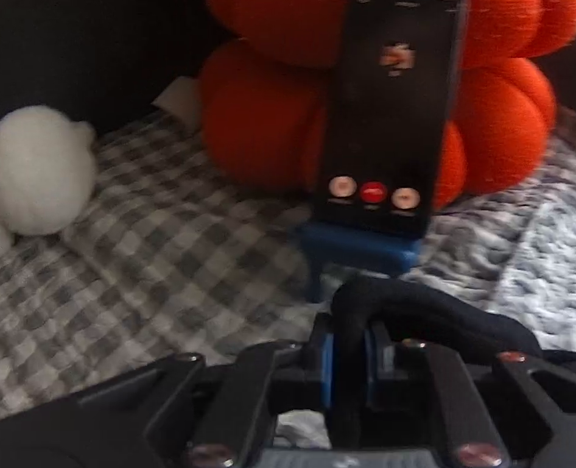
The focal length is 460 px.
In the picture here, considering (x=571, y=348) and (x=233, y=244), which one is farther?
(x=233, y=244)

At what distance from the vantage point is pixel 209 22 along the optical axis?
19.15 inches

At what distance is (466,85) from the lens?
353mm

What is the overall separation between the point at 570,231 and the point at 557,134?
19.5 centimetres

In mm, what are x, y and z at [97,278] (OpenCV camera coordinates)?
(-152, 35, 339)

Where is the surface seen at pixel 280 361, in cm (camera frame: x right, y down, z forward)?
(-0.2, 2.9, 10.1)

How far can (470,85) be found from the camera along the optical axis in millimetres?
353

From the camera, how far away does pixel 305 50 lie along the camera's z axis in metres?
0.312

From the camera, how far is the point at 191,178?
422 millimetres

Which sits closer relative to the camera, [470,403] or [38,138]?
[470,403]

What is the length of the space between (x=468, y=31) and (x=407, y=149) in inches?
3.77

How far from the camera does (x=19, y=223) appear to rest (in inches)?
12.90

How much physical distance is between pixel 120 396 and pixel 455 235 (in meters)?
0.308

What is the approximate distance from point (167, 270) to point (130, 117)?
0.773 feet

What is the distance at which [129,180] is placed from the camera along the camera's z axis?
0.411m

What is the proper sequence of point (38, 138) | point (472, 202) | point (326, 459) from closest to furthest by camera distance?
1. point (326, 459)
2. point (38, 138)
3. point (472, 202)

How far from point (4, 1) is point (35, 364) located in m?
0.364

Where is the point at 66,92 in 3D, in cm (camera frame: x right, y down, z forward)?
(-24.0, -14.6, 42.9)

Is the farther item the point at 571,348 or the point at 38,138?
the point at 38,138

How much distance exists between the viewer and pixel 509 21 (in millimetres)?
263

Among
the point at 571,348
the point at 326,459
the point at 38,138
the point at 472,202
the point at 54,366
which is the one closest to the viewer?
the point at 326,459

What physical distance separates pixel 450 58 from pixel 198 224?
21.6cm

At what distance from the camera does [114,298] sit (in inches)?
12.72
